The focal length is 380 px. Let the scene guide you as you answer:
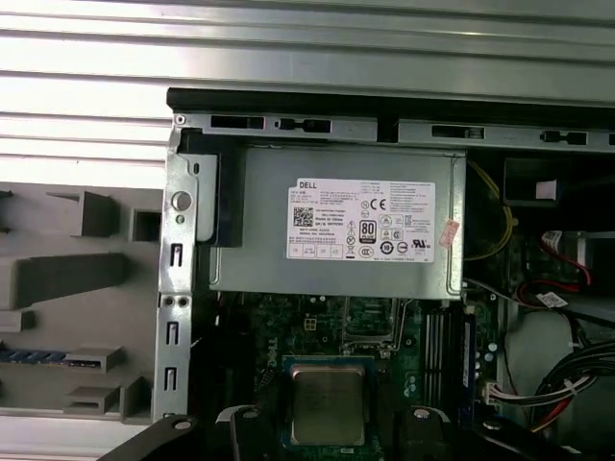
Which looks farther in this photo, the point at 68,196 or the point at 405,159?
the point at 68,196

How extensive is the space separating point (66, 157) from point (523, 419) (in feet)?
1.585

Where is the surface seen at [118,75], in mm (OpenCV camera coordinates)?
(-182, -154, 362)

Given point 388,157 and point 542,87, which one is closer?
point 388,157

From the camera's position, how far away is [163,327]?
18.4cm

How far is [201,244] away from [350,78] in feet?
0.827

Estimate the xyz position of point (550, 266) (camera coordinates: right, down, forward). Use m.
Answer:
(0.222, 0.029, 0.345)

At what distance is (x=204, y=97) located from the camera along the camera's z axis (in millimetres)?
189

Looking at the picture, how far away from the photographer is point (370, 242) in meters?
0.201

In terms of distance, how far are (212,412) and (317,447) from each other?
0.072 metres

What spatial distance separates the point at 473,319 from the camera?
0.312 m

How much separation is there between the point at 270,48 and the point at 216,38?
0.173ft

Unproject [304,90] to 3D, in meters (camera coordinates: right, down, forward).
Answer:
(-0.004, -0.138, 0.363)

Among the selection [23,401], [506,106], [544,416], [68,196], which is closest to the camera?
[506,106]

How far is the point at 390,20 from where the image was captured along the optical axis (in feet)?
1.200

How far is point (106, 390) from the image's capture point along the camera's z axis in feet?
1.106

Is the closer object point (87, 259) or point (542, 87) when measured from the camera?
point (87, 259)

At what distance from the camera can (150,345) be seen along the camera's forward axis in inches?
13.72

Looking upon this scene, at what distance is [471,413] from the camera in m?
0.308

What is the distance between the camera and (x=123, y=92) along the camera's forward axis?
362mm

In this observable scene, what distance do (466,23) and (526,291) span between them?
0.260 metres

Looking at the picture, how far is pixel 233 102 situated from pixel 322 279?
101 millimetres

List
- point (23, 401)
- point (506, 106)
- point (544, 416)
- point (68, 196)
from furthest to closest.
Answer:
point (23, 401) > point (68, 196) > point (544, 416) > point (506, 106)
